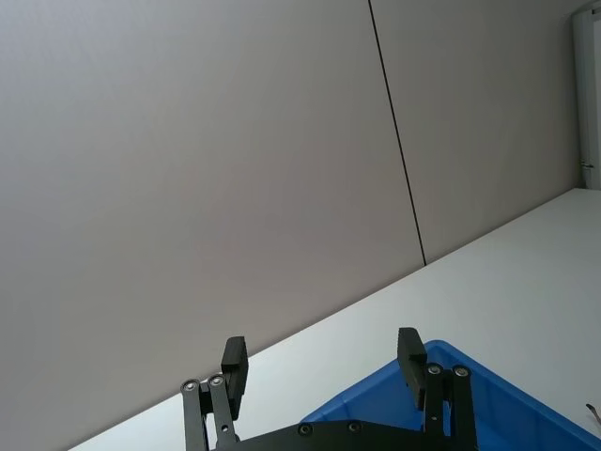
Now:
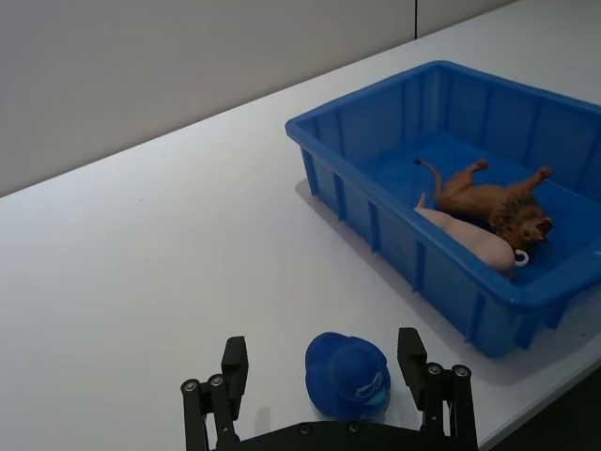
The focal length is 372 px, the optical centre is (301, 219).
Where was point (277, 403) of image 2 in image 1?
out of view
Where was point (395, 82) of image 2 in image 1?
[397, 373]
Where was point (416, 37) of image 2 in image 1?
[425, 263]
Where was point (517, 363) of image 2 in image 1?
out of view
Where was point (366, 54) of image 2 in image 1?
[381, 286]
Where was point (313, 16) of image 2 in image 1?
[327, 267]
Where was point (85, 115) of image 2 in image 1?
[128, 382]
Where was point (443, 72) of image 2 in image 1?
[443, 354]
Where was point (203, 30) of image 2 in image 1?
[232, 296]
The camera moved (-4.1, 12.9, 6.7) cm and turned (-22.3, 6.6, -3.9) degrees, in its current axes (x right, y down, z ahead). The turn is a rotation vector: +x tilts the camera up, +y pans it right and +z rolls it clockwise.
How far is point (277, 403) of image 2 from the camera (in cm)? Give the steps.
In image 1: out of view, so can't triangulate
Estimated depth ≈ 21.2 cm
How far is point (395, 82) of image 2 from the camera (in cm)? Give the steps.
In image 1: (397, 373)
Lens distortion: small
Corrected for the turn = (397, 373) rotated by (22.3, -6.6, 3.9) degrees = (341, 223)
Disparity in y = 223 - 82 = 141 px
Pixels from centre = 223 - 219 = 4 px
Depth = (focal length × move down - pixels from centre × move ahead) / disparity = (372 × 12.9 - 4 × 6.7) / 141 = (4798.8 - 26.8) / 141 = 4772 / 141 = 33.8 cm
